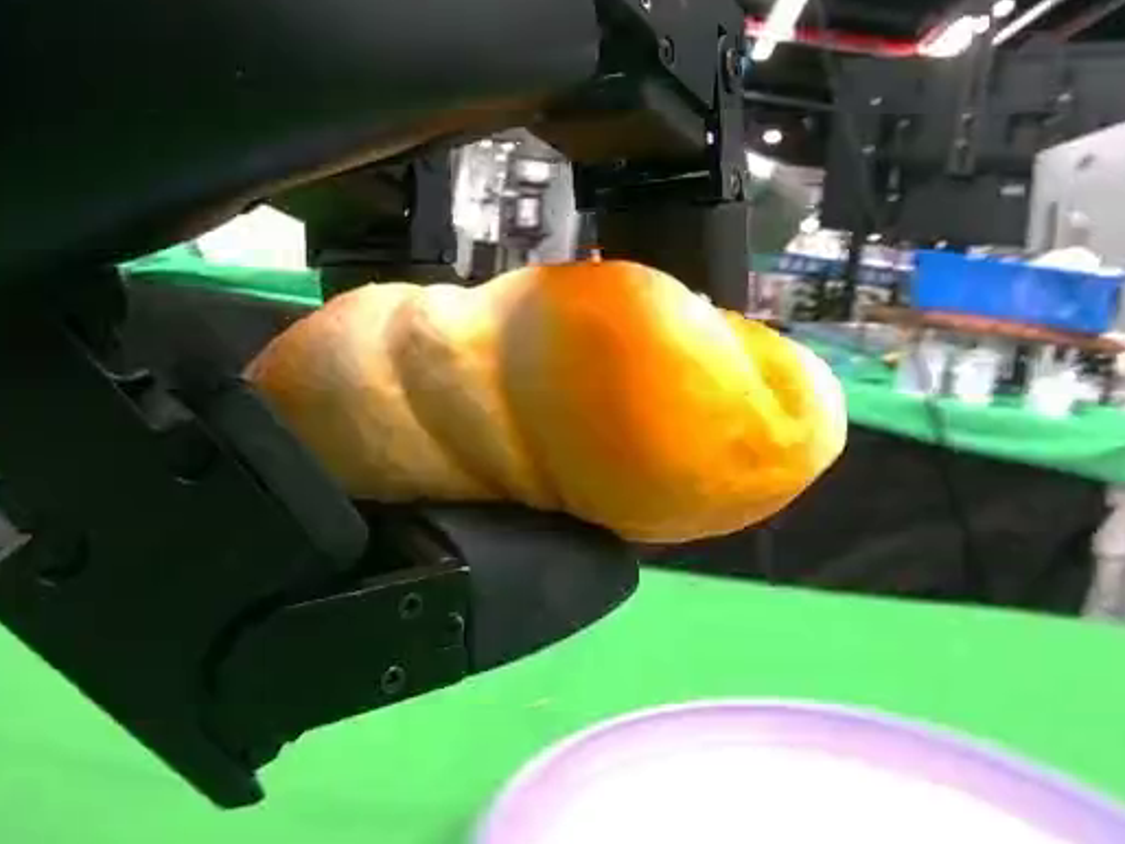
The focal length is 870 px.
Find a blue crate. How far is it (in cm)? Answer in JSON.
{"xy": [994, 287], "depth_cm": 101.8}
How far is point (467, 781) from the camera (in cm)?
26.6
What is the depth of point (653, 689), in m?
0.346
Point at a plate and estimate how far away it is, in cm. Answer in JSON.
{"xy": [718, 772], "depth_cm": 27.1}
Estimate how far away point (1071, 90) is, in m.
2.140
